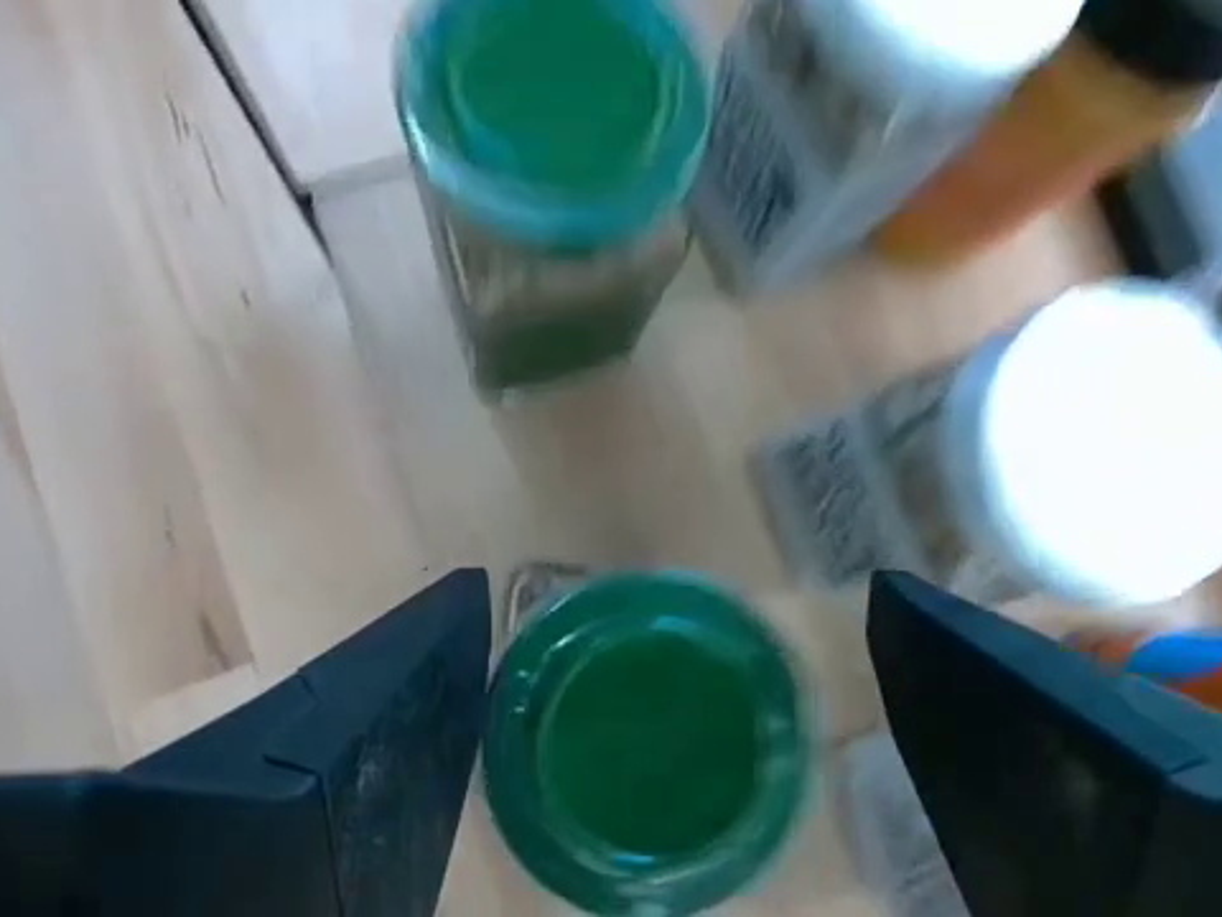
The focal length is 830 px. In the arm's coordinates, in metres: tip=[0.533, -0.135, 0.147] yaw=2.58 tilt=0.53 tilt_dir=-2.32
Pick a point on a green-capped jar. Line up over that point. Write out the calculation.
Green-capped jar: pixel (645, 739)
Going straight down, the gripper lands at: (685, 600)
Error right in the image ≈ -0.005 m
Error up in the image ≈ -0.018 m
Image right, in the arm's axes = (cos(yaw), sin(yaw)) = (cos(2.58), sin(2.58)) = (-0.846, 0.533)
Image up, in the arm's axes = (-sin(yaw), cos(yaw)) = (-0.533, -0.846)
Move = error right × image right + error up × image up = -0.005 × (-0.846, 0.533) + (-0.018) × (-0.533, -0.846) = (0.014, 0.013) m
New position = tip + move = (0.533, -0.135) + (0.014, 0.013) = (0.547, -0.122) m
Distance to move = √(0.014² + 0.013²) = 0.019 m
Lined up before the move (within 0.02 m)? 0.019 < 0.02, so yes
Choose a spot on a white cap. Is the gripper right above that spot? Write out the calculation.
White cap: pixel (1123, 447)
Going straight down, the gripper lands at: (685, 600)
Error right in the image ≈ 0.062 m
Error up in the image ≈ 0.021 m
Image right, in the arm's axes = (cos(yaw), sin(yaw)) = (cos(2.58), sin(2.58)) = (-0.846, 0.533)
Image up, in the arm's axes = (-sin(yaw), cos(yaw)) = (-0.533, -0.846)
Move = error right × image right + error up × image up = 0.062 × (-0.846, 0.533) + 0.021 × (-0.533, -0.846) = (-0.064, 0.015) m
New position = tip + move = (0.533, -0.135) + (-0.064, 0.015) = (0.469, -0.120) m
Distance to move = √((-0.064)² + 0.015²) = 0.066 m
Lined up (within 0.02 m)? 0.066 ≥ 0.02, so no
